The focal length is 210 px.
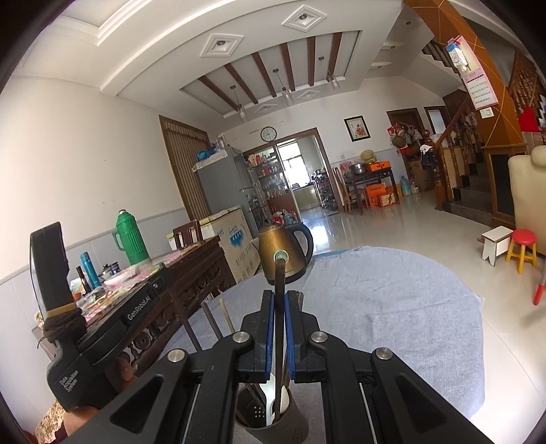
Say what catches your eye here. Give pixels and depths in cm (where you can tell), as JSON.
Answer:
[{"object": "white spoon", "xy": [270, 393], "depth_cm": 20.7}, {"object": "dark utensil holder", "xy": [293, 427]}, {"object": "dark brown utensil handle", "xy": [281, 273], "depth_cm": 12.7}, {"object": "blue-grey cloth", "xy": [392, 307], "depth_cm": 40.9}, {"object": "brass kettle", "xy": [283, 246], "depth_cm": 73.5}]

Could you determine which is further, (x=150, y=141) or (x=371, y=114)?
(x=371, y=114)

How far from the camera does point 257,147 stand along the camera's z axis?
15.006ft

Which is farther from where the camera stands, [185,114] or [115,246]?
[185,114]

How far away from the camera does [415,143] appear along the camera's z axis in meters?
3.93

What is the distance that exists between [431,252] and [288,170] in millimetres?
3938

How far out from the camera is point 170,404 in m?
0.04

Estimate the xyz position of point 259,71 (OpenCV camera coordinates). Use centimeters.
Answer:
(-26.9, -262.6, 247.1)

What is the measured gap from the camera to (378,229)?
2.71 metres

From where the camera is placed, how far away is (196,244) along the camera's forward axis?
1.05 meters

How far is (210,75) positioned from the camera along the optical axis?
84.14 inches

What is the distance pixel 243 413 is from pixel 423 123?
6040 millimetres

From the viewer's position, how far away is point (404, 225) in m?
2.49

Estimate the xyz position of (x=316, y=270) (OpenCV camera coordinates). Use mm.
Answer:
(145, 110, 754)

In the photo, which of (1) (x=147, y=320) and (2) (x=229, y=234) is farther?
(2) (x=229, y=234)

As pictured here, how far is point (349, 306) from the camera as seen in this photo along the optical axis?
0.49 meters

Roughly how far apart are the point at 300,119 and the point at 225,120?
1.69 m

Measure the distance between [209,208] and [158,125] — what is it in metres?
1.57
